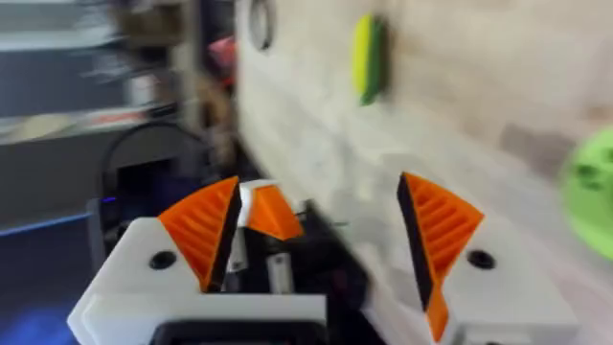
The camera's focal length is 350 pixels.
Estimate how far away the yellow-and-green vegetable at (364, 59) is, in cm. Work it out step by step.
True size ≈ 3.1 cm
Edges: (353, 59), (382, 60)
Size in pixels = √((382 - 353)² + (60 - 59)²) = 29 px
Depth = focal length · true size / size in pixels = 350 · 3.1 / 29 = 37.4 cm
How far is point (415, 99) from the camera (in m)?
0.353
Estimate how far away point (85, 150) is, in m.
3.201
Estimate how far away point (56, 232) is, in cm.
288.6
